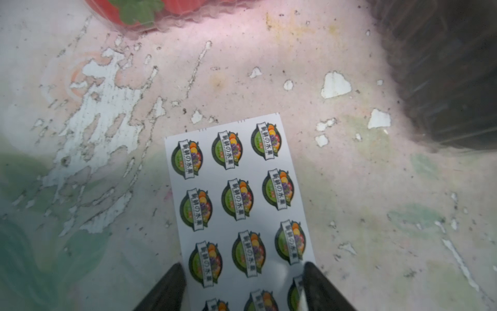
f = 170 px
Prompt: Relative to the gripper, where exactly is the white sticker sheet at (246, 244): left/right, above/below, ahead/behind?
Response: Right: 0.1 inches; up: 0.2 inches; forward: 0.3 inches.

